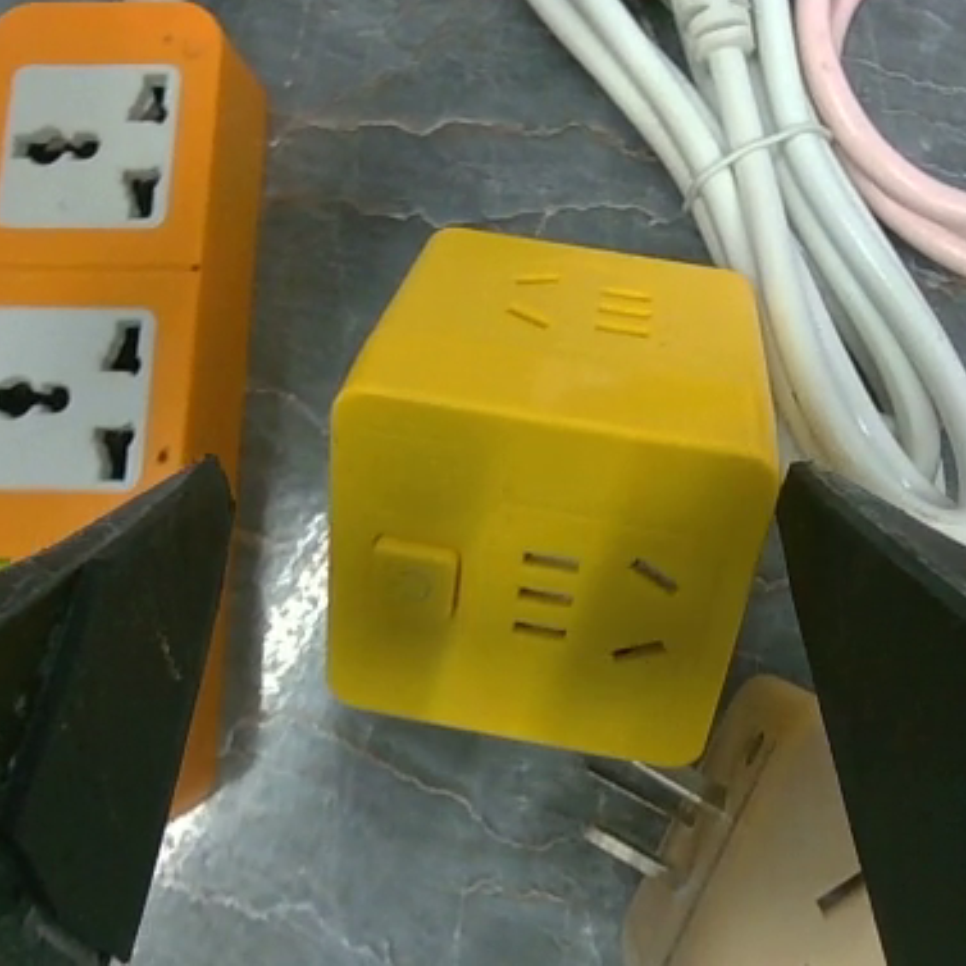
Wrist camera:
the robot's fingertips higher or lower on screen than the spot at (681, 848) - Higher
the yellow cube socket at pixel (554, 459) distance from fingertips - 2.2 cm
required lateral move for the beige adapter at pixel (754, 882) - Right
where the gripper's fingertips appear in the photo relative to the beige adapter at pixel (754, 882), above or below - Above
